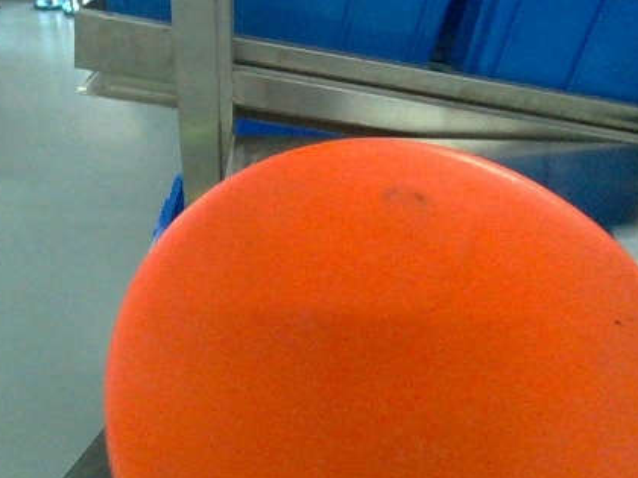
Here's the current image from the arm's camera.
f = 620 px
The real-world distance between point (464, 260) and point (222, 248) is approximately 29 mm.
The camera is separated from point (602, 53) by 801 mm.
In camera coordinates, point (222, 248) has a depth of 73 mm.
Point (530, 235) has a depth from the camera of 76 mm.
